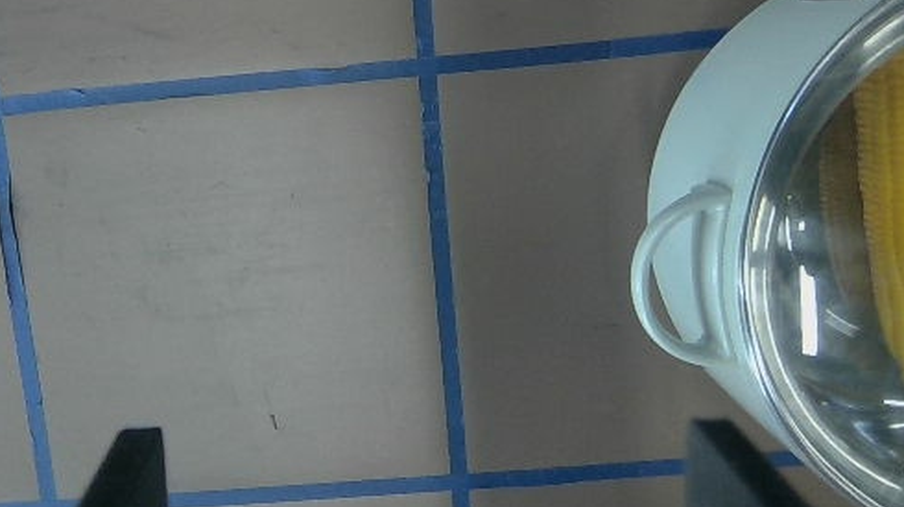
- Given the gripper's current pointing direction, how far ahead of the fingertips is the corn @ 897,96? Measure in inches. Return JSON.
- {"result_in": 8.1}
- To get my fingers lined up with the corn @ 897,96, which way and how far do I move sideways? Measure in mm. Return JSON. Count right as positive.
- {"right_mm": 218}
